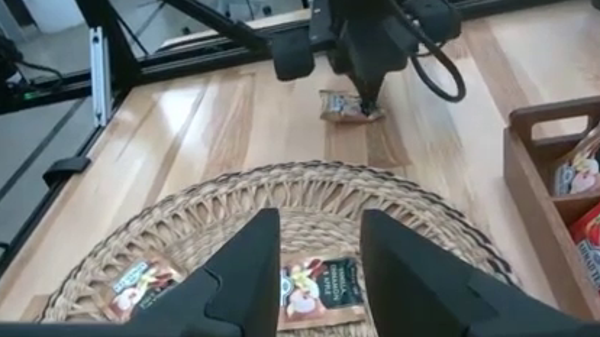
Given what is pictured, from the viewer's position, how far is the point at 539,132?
0.38 m

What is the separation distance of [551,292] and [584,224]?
4.9cm

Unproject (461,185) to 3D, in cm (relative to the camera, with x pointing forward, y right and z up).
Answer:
(40.6, 13.6, -1.4)

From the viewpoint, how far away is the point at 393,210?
39.8 cm

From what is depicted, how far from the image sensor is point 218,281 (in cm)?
7.1

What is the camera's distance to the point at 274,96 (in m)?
0.61

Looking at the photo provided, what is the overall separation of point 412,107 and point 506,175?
149mm

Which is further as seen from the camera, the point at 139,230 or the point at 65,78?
the point at 65,78

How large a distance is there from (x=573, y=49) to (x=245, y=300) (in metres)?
0.57

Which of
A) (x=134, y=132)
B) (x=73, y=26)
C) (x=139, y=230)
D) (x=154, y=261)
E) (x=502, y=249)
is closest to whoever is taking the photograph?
(x=502, y=249)

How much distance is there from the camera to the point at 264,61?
0.70 m

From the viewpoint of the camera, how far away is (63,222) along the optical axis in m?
0.50

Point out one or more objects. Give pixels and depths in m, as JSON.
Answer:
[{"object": "table", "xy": [231, 120], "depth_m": 0.586}]

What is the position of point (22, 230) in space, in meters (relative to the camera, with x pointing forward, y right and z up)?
(0.504, -0.305, -0.069)

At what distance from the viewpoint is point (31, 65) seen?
81.3 centimetres

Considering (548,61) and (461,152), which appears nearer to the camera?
(461,152)

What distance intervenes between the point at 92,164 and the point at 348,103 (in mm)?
330

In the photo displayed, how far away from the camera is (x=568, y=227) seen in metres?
0.32
